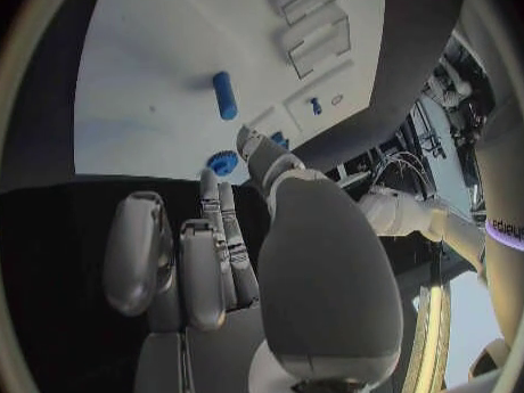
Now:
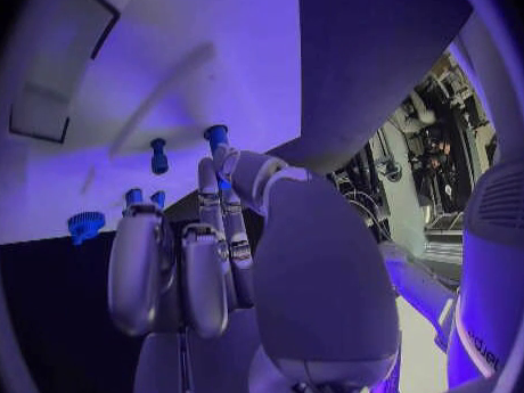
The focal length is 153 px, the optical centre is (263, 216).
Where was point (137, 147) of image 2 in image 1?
[305, 100]
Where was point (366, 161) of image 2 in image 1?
[410, 133]
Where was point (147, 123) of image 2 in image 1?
[317, 88]
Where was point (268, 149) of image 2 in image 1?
[350, 116]
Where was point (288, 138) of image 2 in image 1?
[362, 108]
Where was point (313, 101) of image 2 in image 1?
[378, 86]
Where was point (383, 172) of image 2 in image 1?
[427, 148]
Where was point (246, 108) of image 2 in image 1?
[352, 89]
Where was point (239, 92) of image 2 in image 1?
[352, 81]
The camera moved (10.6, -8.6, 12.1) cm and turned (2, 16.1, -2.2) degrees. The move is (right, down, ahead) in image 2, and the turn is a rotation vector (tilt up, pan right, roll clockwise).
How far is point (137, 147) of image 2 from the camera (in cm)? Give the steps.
Same point in image 1: (305, 100)
Lens distortion: too large to triangulate
Estimated depth ~ 8.9 cm
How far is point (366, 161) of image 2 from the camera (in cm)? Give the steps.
Same point in image 1: (410, 133)
Lens distortion: too large to triangulate
Estimated depth ~ 46.8 cm
